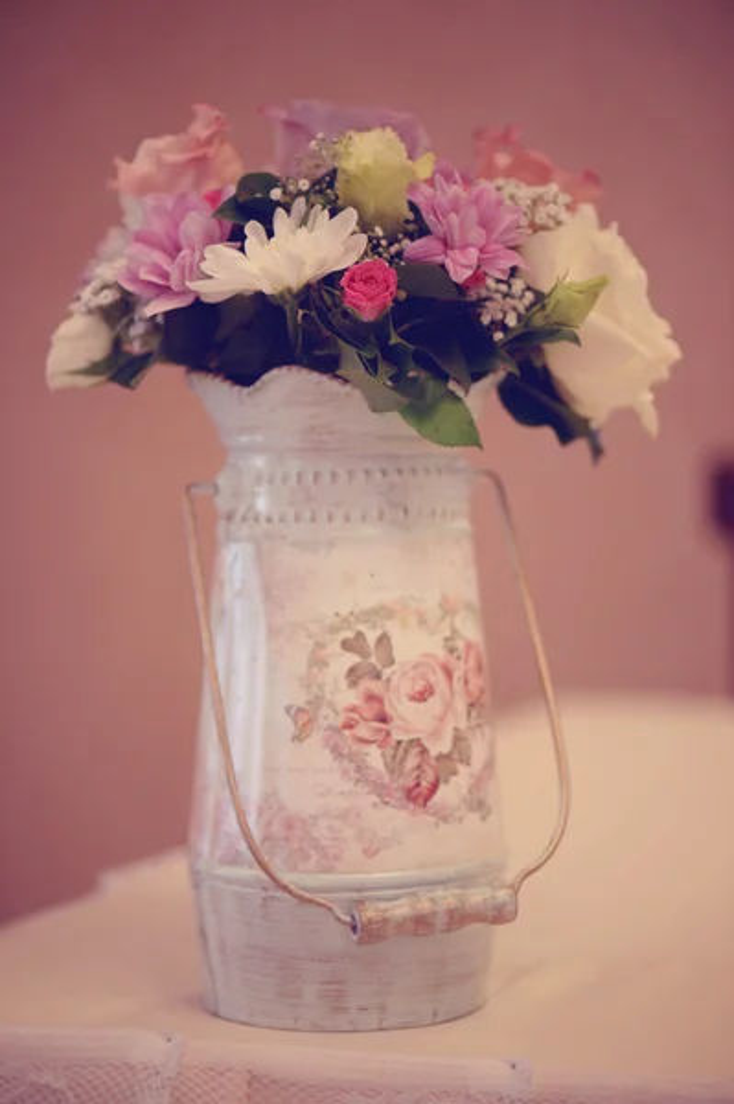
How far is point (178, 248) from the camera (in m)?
0.727
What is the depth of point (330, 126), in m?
0.794
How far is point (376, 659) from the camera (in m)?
0.747
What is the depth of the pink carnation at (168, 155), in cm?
79.3
